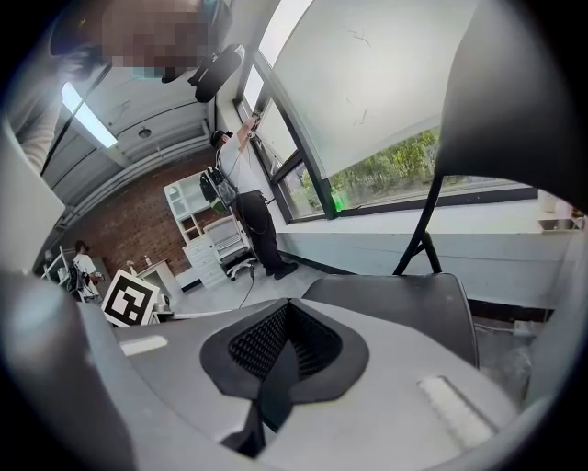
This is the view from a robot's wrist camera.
**Please tell me whether the surface at (324, 187) or the surface at (415, 245) is farther from the camera.**
The surface at (324, 187)

**does the camera sit more than 1 m from the surface at (197, 202)**
Yes

**Estimate the distance that separates the surface at (259, 179) and the surface at (197, 202).**
1.27 m

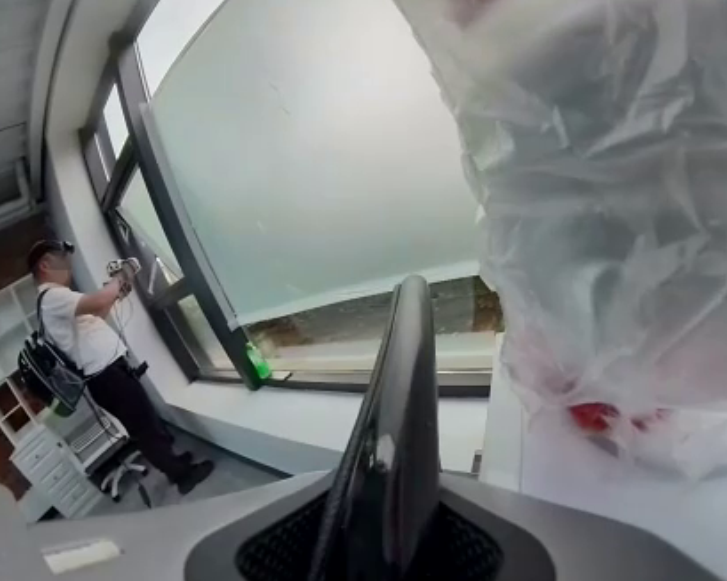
**Please tell me whether the surface at (263, 452) or the surface at (466, 379) is farther from the camera.**
The surface at (263, 452)

**does the camera sit more than 0.5 m from the surface at (294, 294)**
Yes

**Estimate the distance that separates the surface at (358, 372) and the surface at (263, 452).**
0.61 m

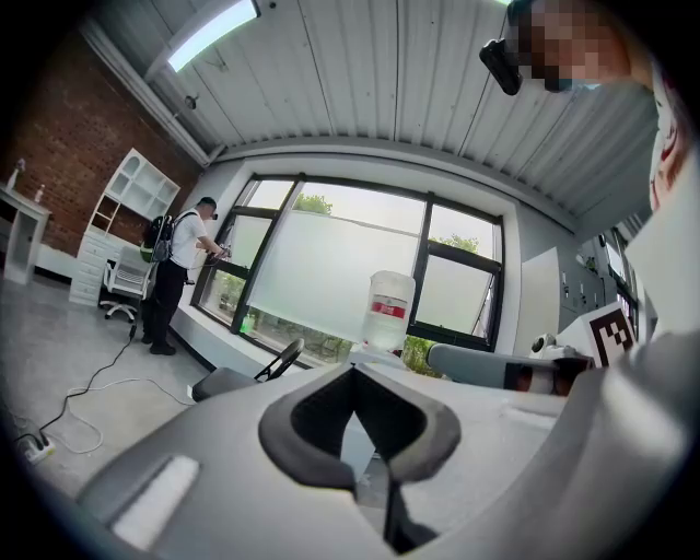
**Please tell me whether the chair at (235, 380) or the surface at (257, 206) is farther from the camera.**
The surface at (257, 206)

**does the camera sit more than 2 m from the surface at (499, 341)**
No

**Estimate the distance that separates the surface at (494, 252) and the chair at (235, 380).**
2.54 m

